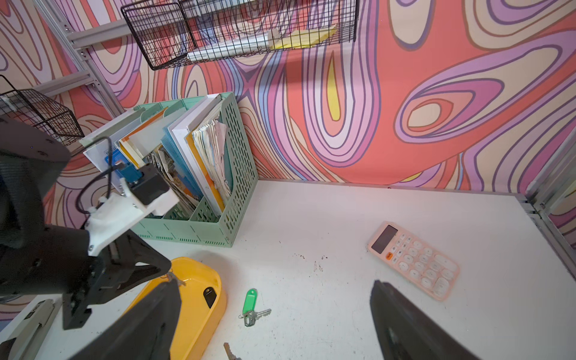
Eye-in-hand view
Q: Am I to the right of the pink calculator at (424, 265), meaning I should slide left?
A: no
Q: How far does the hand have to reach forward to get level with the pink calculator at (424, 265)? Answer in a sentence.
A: The approach depth from the fingertips to the pink calculator at (424, 265) is about 21.7 cm.
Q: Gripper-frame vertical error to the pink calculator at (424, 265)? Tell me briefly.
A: You'd move 22.3 cm down.
